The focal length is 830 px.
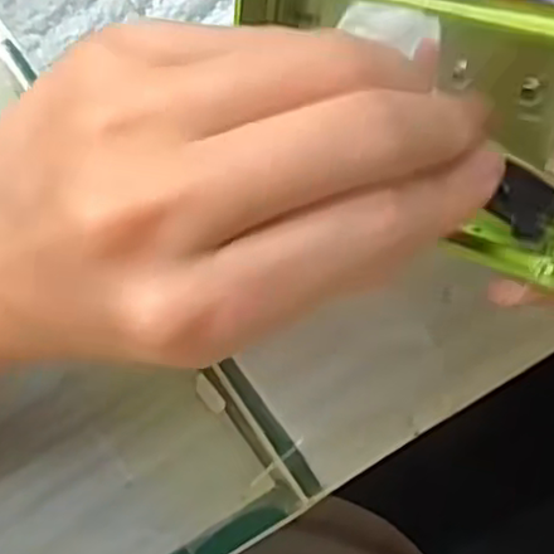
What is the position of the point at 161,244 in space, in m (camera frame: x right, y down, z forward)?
(-0.019, -0.005, 0.135)

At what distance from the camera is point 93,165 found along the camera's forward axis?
0.454 feet

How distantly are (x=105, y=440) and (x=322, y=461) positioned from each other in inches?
2.72

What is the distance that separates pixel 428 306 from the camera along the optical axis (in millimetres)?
255

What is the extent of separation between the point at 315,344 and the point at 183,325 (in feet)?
0.416

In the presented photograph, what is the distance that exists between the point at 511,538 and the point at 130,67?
0.328m

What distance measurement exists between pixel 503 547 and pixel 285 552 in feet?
0.341

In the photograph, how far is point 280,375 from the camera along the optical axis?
10.23 inches

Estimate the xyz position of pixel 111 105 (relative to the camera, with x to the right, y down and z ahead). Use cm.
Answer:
(-2.8, -2.9, 14.1)

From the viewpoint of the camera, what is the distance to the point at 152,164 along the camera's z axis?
135mm

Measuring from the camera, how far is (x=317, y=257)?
14.2 cm

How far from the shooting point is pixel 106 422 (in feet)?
0.853

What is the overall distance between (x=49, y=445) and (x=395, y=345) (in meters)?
0.113

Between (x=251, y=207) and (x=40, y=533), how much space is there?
0.568 feet

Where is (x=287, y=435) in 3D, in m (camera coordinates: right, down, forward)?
(0.003, 0.050, 0.261)

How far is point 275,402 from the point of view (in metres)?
0.261

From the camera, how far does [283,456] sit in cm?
26.2

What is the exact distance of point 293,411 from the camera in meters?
0.261
